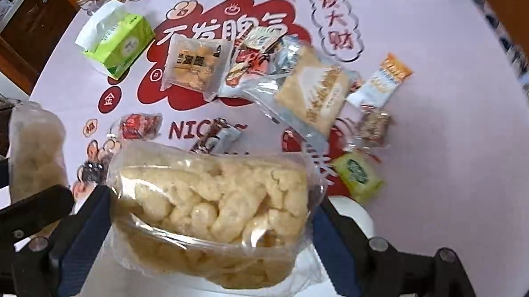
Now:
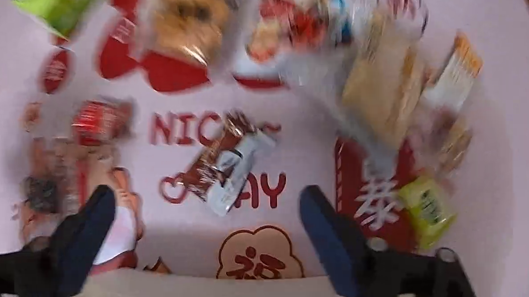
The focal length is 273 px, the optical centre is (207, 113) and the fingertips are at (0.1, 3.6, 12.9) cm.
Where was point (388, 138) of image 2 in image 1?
[313, 124]
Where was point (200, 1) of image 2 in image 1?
[200, 54]
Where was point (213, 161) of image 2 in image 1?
[203, 145]
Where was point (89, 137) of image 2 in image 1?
[131, 133]
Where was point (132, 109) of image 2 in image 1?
[159, 119]
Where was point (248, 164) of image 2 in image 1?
[223, 145]
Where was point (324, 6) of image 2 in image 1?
[278, 51]
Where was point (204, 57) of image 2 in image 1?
[201, 87]
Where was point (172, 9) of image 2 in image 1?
[183, 60]
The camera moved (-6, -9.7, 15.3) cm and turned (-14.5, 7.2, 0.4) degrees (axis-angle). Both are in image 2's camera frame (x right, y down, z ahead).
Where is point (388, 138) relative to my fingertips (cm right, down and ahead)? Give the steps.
Same point in image 1: (313, 124)
Lens distortion: too large to triangulate
Estimated depth ~ 19.8 cm
Right of the camera ~ 15.6 cm
Down from the camera ~ 2.2 cm
Offset = (right, down, depth) - fingertips = (15.6, 2.2, 19.8) - (0.1, 3.6, 12.9) = (15.5, -1.4, 6.9) cm
If I closed now, would that point be between the fingertips? no
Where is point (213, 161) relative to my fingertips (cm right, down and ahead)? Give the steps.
Same point in image 1: (203, 145)
Lens distortion: small
Without the rotation = (203, 145) rotated by (14.5, -7.2, -0.4) degrees = (168, 76)
Disparity in y = 76 - 161 = -85 px
Pixels from centre = 76 - 113 = -37 px
Depth = (focal length * move down - pixels from centre * move ahead) / disparity = (273 * (-9.7) - (-37) * 15.3) / (-85) = (-2648.1 - (-566.1)) / (-85) = -2082 / (-85) = 24.5 cm
Right of the camera = (x - centre x) * depth / focal length = (213 - 207) * 24.5 / 273 = 0.5 cm
Down from the camera = (y - centre y) * depth / focal length = (161 - 113) * 24.5 / 273 = 4.3 cm
Offset = (right, down, depth) - fingertips = (0.5, 4.3, 24.5) - (0.1, 3.6, 12.9) = (0.4, 0.7, 11.6) cm
If I closed now, would that point be between the fingertips? no
